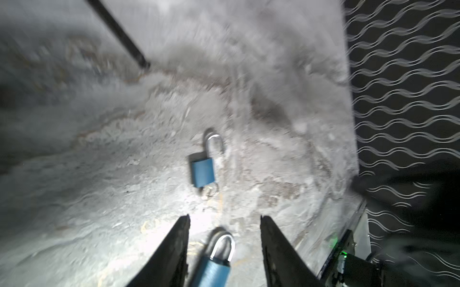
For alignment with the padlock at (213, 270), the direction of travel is left.
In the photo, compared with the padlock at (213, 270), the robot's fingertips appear higher.
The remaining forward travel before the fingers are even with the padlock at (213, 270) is 26 mm.
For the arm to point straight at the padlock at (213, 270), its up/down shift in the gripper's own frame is 99 mm down.
